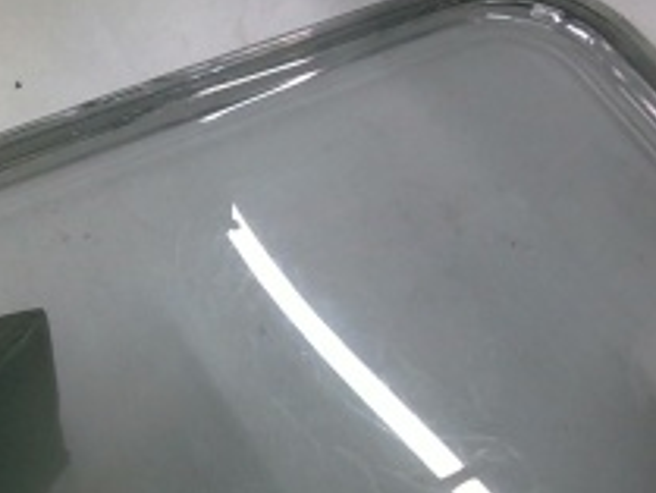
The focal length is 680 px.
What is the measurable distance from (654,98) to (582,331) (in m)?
0.054

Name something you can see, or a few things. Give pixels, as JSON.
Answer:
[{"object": "clear plastic lid", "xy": [321, 230]}]

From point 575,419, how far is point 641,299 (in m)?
0.025

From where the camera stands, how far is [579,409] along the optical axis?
103 millimetres

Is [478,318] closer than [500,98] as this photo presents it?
Yes

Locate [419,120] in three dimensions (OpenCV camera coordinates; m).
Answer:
(0.018, -0.024, 0.134)

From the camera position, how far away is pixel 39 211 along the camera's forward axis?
0.124 meters

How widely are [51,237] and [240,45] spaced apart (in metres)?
0.057

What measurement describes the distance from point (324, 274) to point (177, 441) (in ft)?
0.119

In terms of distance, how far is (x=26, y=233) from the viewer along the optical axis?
0.400ft

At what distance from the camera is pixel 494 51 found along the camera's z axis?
0.144 m

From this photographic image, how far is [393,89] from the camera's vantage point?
0.139m

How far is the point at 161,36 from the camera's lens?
5.85 inches

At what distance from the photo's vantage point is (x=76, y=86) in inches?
5.57

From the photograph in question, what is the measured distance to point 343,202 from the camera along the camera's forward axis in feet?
0.407

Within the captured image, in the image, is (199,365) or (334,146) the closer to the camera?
(199,365)

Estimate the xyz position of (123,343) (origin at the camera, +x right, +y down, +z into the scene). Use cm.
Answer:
(-3.3, 1.6, 11.0)

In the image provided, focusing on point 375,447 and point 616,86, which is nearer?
point 375,447
